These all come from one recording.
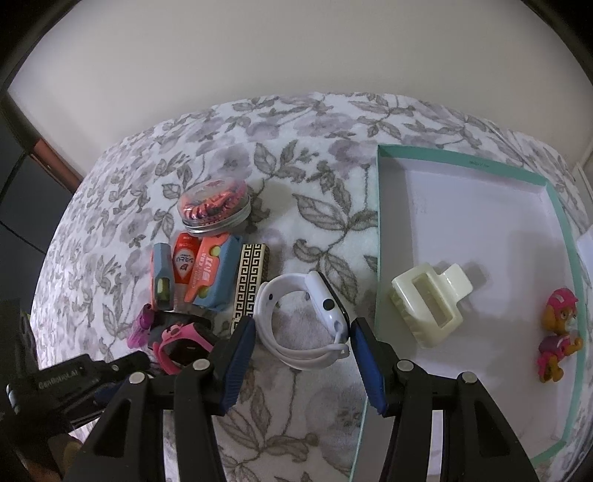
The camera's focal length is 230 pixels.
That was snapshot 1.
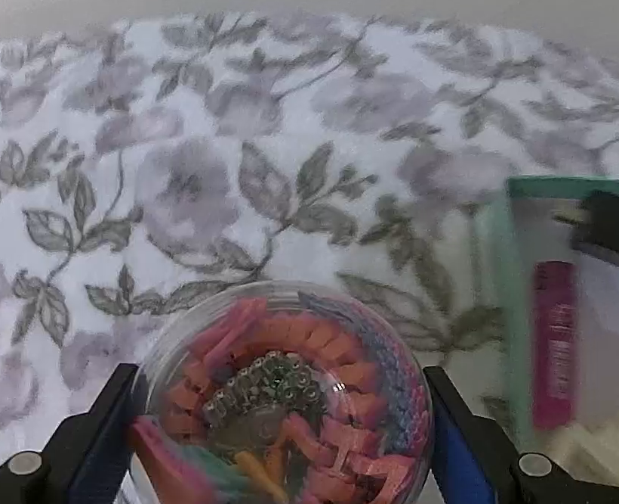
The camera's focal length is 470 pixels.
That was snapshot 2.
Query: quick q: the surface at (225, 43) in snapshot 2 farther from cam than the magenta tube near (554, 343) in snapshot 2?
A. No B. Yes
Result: B. Yes
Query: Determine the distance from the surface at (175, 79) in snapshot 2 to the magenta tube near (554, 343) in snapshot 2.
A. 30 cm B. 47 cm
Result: A. 30 cm
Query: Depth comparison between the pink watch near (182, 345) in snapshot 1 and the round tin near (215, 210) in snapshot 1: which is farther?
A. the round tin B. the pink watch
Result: A. the round tin
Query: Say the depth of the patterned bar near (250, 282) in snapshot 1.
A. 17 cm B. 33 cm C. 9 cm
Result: A. 17 cm
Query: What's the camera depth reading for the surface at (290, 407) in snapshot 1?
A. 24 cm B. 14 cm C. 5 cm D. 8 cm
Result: B. 14 cm
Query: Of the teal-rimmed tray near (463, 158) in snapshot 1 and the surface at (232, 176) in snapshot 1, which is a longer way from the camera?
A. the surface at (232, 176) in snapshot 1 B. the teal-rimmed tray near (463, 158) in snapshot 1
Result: A. the surface at (232, 176) in snapshot 1
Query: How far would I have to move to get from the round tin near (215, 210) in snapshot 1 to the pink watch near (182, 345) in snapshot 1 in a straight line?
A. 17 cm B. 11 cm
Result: B. 11 cm
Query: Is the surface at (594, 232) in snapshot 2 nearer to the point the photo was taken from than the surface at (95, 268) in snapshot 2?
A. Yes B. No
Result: A. Yes
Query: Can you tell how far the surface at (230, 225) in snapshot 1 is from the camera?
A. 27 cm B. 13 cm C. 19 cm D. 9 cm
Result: C. 19 cm
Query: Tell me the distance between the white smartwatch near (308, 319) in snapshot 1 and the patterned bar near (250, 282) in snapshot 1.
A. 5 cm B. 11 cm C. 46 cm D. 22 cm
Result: A. 5 cm
